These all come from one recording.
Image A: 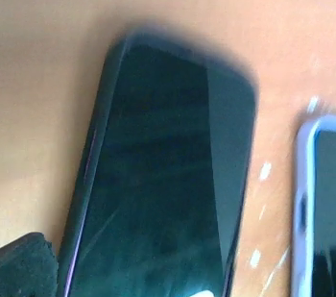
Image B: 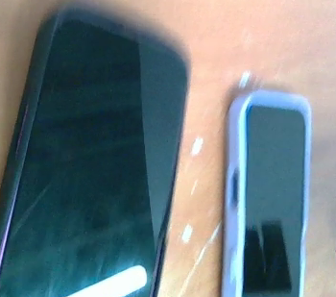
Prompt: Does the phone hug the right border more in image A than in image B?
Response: yes

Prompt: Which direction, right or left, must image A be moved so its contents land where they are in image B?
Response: left

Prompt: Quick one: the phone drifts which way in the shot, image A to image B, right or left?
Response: left

